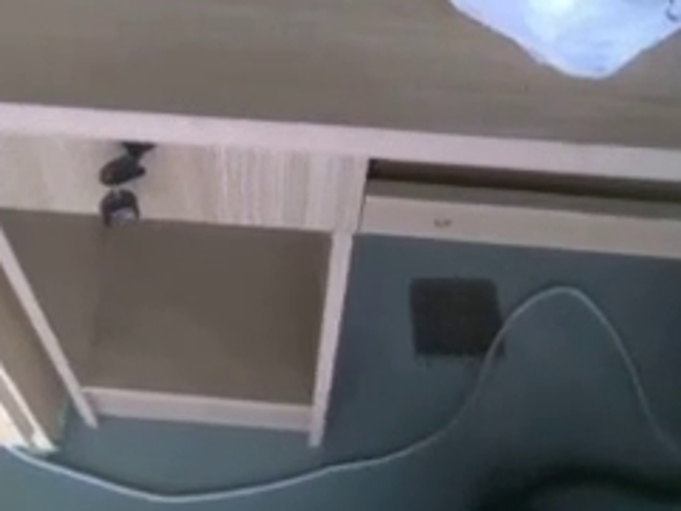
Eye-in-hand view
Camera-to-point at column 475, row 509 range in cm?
116.4 centimeters
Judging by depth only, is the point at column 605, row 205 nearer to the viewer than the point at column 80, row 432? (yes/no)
Yes
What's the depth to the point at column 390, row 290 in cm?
128.3 centimeters
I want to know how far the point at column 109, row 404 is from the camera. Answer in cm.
112.3 centimeters
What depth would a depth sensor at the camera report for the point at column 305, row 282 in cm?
116.6 centimeters
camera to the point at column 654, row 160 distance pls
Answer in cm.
55.7 centimeters
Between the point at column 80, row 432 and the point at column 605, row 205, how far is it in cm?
76.6 centimeters
